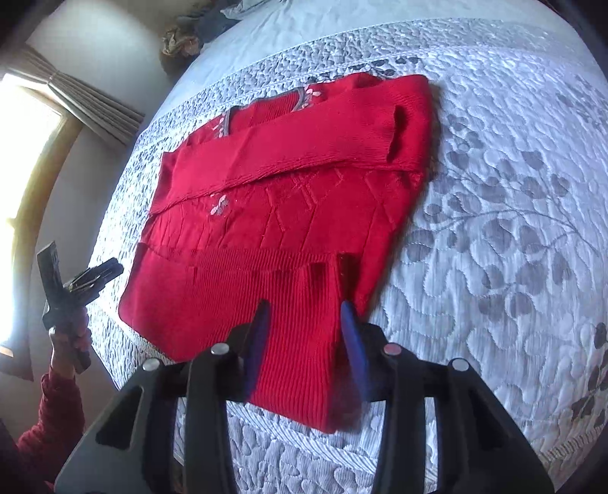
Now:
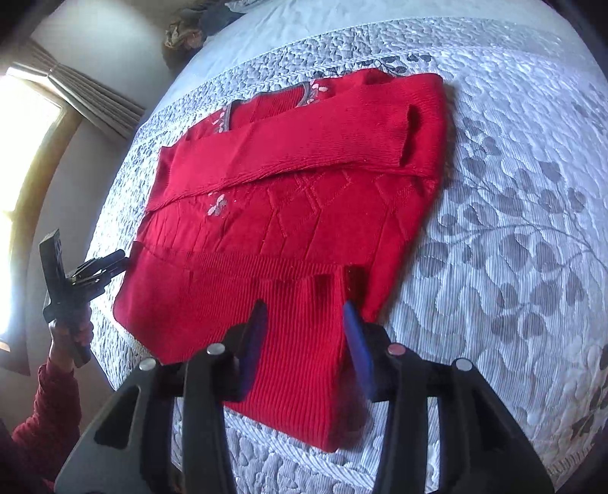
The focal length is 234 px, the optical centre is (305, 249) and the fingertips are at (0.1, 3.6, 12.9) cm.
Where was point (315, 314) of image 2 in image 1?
[312, 300]
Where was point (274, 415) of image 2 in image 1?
[276, 400]
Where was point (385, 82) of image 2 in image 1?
[375, 85]
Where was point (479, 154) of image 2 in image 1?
[463, 148]
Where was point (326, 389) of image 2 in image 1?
[323, 372]
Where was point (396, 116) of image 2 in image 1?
[383, 116]
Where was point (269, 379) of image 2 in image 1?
[270, 367]
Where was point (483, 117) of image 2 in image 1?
[466, 113]
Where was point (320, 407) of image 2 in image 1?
[318, 391]
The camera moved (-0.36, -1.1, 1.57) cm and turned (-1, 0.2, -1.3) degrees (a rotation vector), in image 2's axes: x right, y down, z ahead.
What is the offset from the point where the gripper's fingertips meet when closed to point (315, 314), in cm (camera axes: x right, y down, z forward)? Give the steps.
Same point in image 1: (312, 300)
Lens distortion: too large to triangulate
Depth ≈ 17.0 cm
Right of the camera = (x − centre x) × depth / focal length = (315 − 305) × 17.0 / 234 = 0.7 cm
Down from the camera = (y − centre y) × depth / focal length = (314 − 249) × 17.0 / 234 = 4.7 cm
Offset = (right, down, depth) − fingertips = (0.7, 4.7, 17.0) − (0.1, 3.6, 12.9) = (0.6, 1.1, 4.1) cm
Would closing now pinch that exact spot? no
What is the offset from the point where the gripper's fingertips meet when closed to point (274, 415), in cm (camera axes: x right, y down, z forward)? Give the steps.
Same point in image 1: (276, 400)
Lens distortion: too large to triangulate
Depth ≈ 14.1 cm
Right of the camera ≈ -2.3 cm
Down from the camera ≈ 12.3 cm
Offset = (right, down, depth) − fingertips = (-2.3, 12.3, 14.1) − (0.1, 3.6, 12.9) = (-2.4, 8.7, 1.2) cm
Would closing now pinch that exact spot? no
